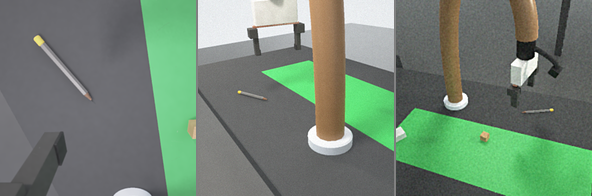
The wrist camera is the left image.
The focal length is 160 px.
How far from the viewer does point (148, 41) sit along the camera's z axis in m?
0.208

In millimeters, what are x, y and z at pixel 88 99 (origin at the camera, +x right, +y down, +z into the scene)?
(-14, 2, 253)

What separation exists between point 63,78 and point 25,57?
6.0cm

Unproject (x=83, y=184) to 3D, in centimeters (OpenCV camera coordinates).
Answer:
(-2.8, 17.8, 33.4)

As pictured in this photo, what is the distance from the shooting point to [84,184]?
333mm

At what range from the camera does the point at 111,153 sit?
0.293m

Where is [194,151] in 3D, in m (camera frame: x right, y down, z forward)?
(0.174, 0.096, 0.273)

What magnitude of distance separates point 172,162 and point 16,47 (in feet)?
1.055

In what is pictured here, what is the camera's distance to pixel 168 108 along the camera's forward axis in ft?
0.802

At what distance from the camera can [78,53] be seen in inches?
8.88

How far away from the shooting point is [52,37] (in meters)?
0.221

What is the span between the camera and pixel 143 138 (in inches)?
10.74

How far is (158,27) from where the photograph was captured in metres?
0.200

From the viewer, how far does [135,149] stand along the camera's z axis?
0.284 meters
